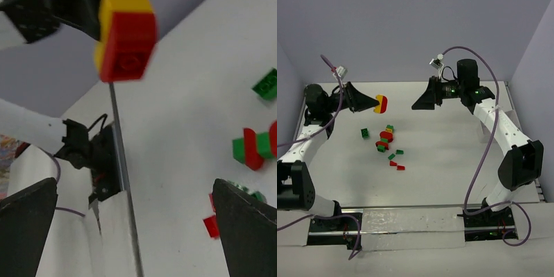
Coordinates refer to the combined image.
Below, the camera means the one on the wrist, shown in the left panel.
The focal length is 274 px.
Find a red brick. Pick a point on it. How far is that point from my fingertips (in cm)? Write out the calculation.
Where the fingertips would meet: at (133, 183), depth ≈ 14.9 cm
Red brick: at (128, 50), depth ≈ 19.2 cm
Forward = object depth - fingertip depth = 19.2 - 14.9 = 4.3 cm
Right of the fingertips ≈ -0.6 cm
Down from the fingertips ≈ -8.8 cm
Straight-line distance = √(forward² + right² + down²) = √(4.3² + (-0.6)² + (-8.8)²) = 9.8 cm
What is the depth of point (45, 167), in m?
0.92
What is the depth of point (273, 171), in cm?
41.0
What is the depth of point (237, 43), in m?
0.54
